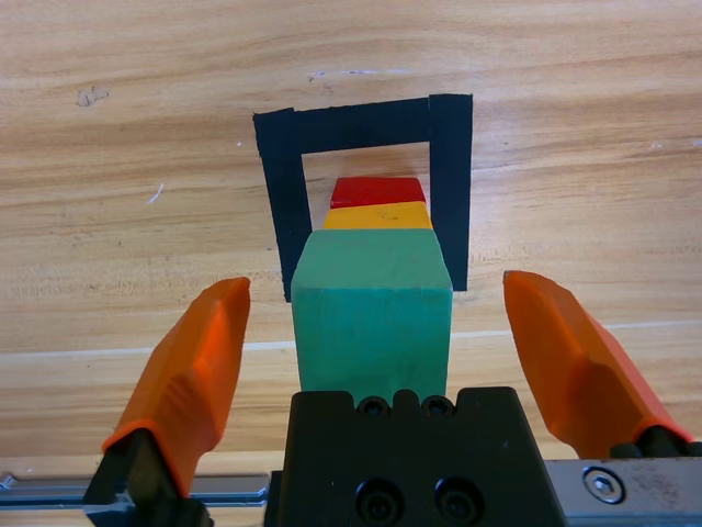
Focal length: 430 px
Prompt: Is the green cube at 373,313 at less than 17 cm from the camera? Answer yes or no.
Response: yes

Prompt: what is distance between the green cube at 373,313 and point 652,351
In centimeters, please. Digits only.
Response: 22.6

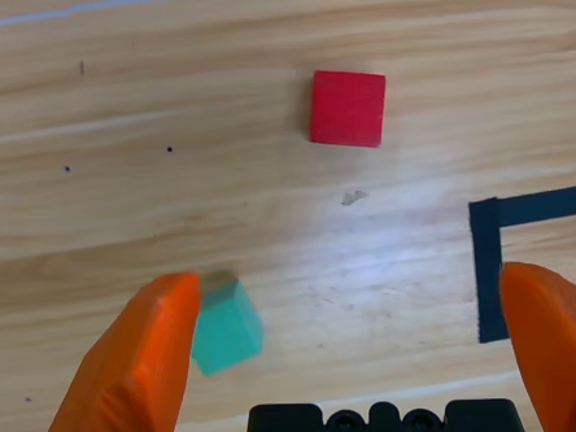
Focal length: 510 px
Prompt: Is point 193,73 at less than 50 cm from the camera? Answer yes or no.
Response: yes

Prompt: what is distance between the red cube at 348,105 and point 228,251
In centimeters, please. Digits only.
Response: 12.5

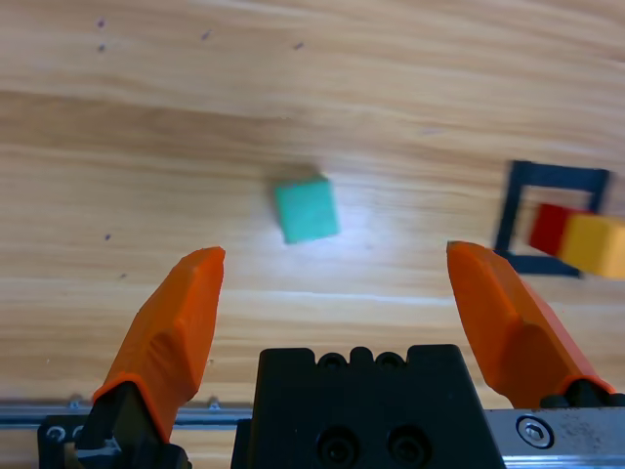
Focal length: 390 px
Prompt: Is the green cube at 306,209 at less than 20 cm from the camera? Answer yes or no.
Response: no

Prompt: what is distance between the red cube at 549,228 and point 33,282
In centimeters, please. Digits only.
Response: 42.5

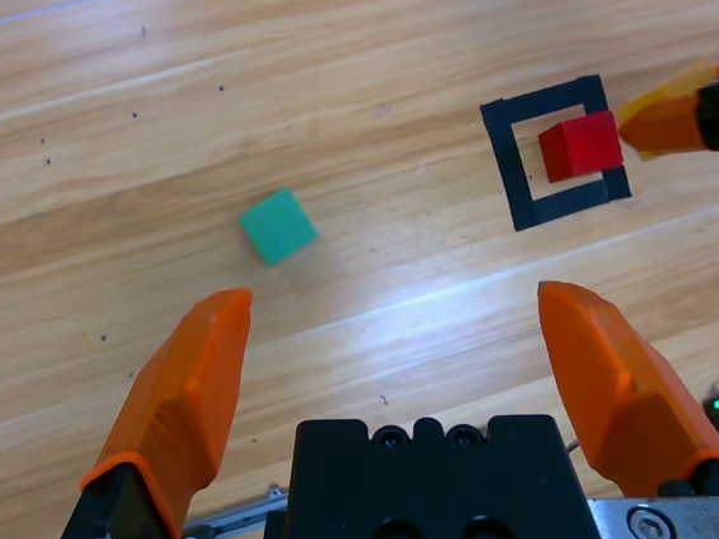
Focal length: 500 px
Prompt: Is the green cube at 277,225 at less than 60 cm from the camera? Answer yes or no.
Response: yes

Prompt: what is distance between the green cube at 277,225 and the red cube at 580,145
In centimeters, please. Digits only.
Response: 22.0

